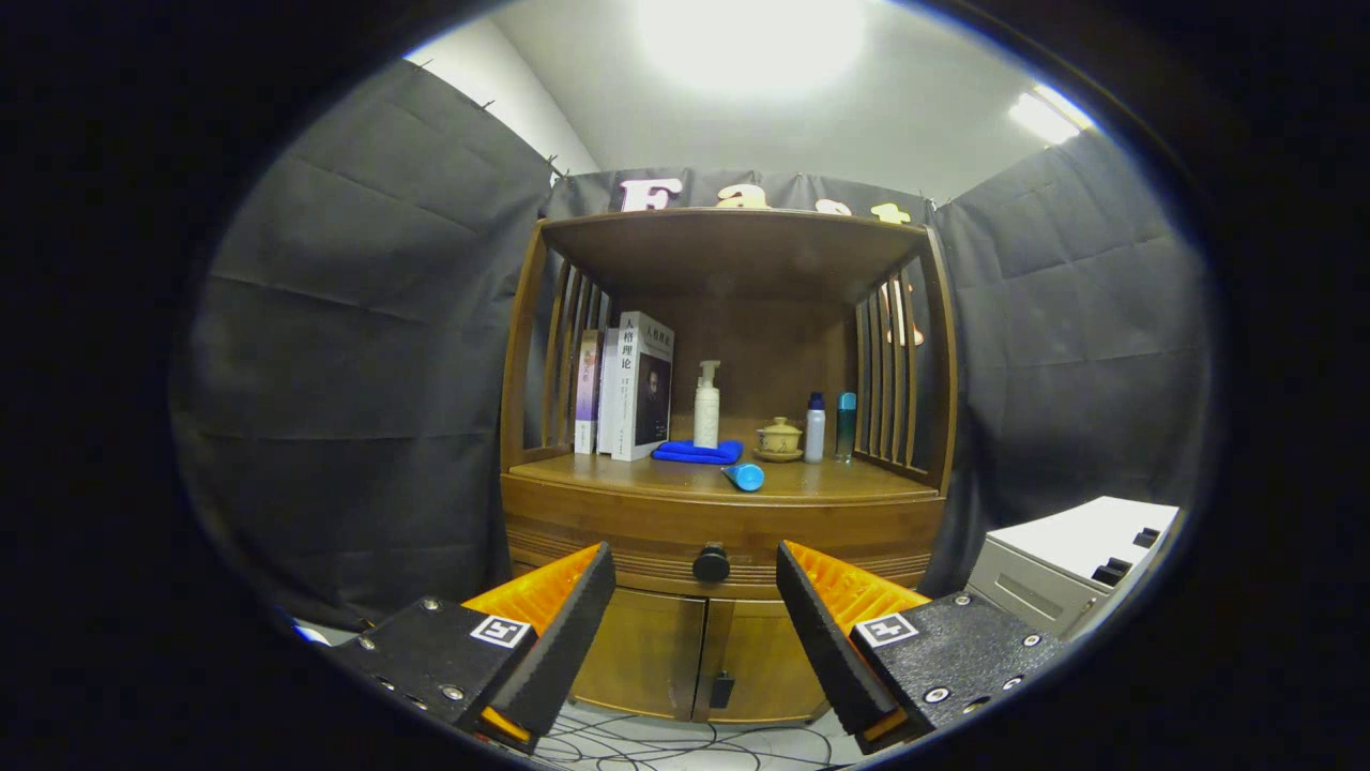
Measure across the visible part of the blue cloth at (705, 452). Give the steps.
Actual size ≈ 14.5 cm
Endpoints: (653, 452), (741, 452)
Size in pixels = 741 - 653 = 88 px
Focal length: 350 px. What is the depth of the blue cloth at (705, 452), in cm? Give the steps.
Depth = focal length × actual size / size in pixels = 350 × 14.5 / 88 = 57.7 cm
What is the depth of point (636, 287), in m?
0.679
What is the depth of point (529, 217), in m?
1.099
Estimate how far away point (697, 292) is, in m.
0.706
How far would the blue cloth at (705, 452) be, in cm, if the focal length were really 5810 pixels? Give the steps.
Depth = focal length × actual size / size in pixels = 5810 × 14.5 / 88 = 957.3 cm
